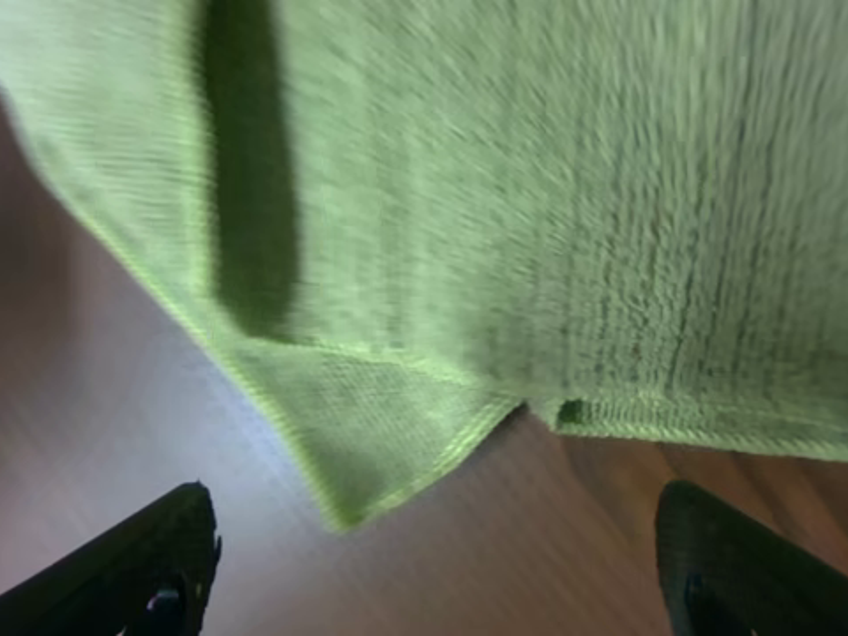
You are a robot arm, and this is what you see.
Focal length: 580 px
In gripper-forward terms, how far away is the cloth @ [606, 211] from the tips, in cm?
The cloth @ [606, 211] is 7.0 centimeters ahead.
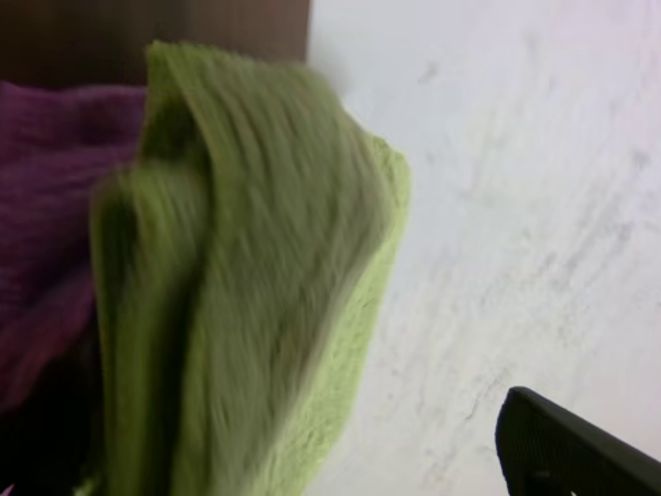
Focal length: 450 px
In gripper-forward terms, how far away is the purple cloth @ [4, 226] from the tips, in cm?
The purple cloth @ [4, 226] is 0.7 centimeters ahead.
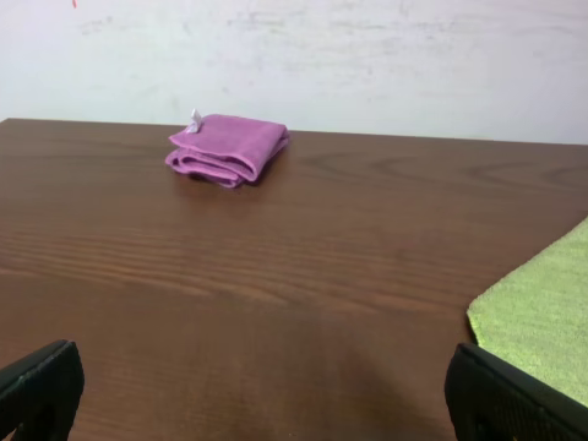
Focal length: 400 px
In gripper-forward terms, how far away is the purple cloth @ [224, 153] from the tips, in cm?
The purple cloth @ [224, 153] is 36.8 centimeters ahead.
